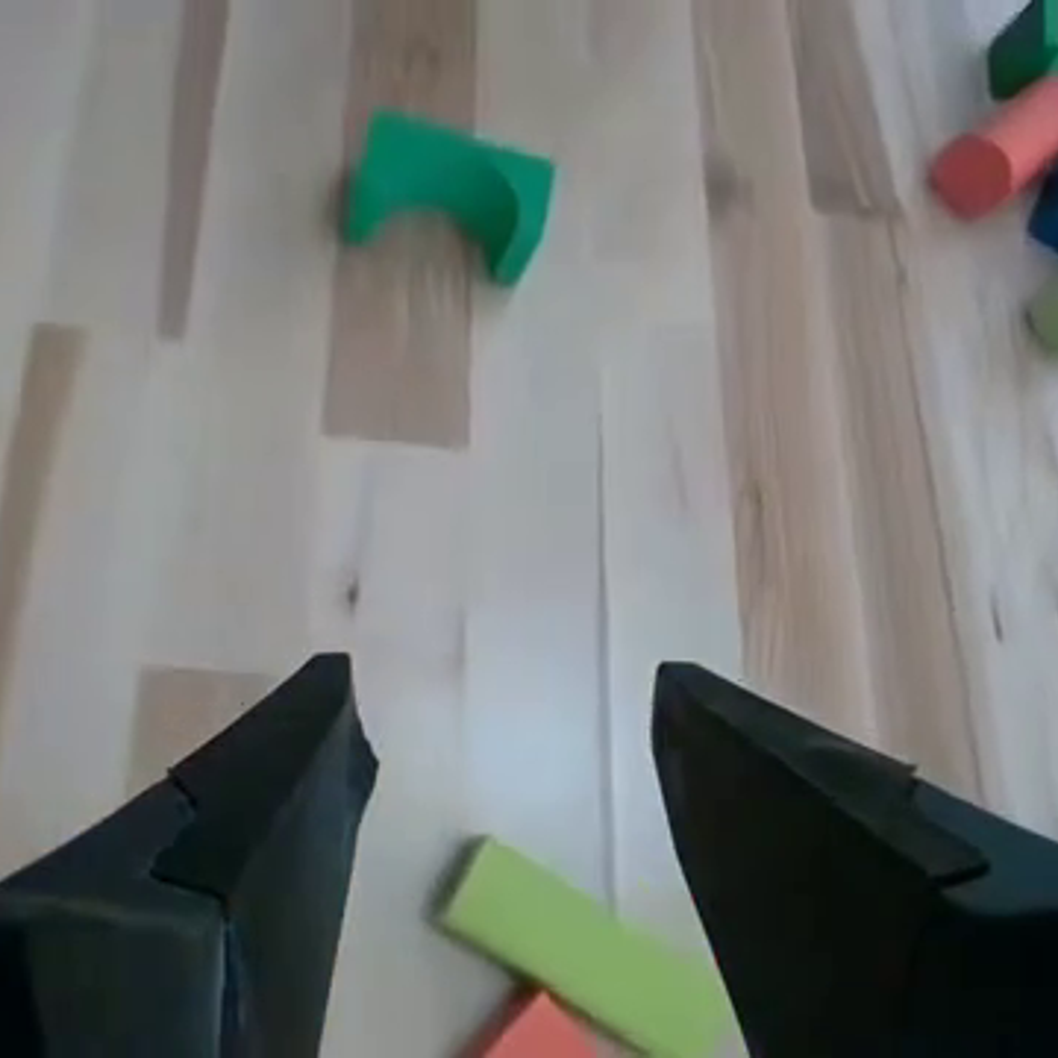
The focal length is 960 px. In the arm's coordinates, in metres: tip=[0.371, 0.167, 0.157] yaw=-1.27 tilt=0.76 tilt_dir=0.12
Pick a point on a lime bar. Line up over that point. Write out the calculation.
Lime bar: pixel (586, 947)
Going straight down, the gripper lands at: (368, 824)
Offset right in the picture ≈ 0.056 m
Offset up in the picture ≈ -0.030 m
Picture right, in the arm's axes = (cos(yaw), sin(yaw)) = (cos(-1.27), sin(-1.27)) = (0.296, -0.955)
Picture up, in the arm's axes = (-sin(yaw), cos(yaw)) = (0.955, 0.296)
Move = offset right × picture right + offset up × picture up = 0.056 × (0.296, -0.955) + (-0.030) × (0.955, 0.296) = (-0.012, -0.062) m
Goal = tip + move = (0.371, 0.167) + (-0.012, -0.062) = (0.359, 0.105) m
Length of the move = √((-0.012)² + (-0.062)²) = 0.063 m
Already lined up (within 0.02 m)? 0.063 ≥ 0.02, so no
